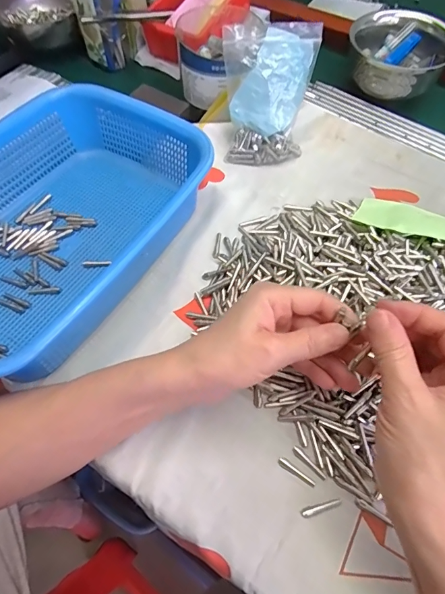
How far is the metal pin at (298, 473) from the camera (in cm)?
27.6
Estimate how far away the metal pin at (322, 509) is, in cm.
26.5
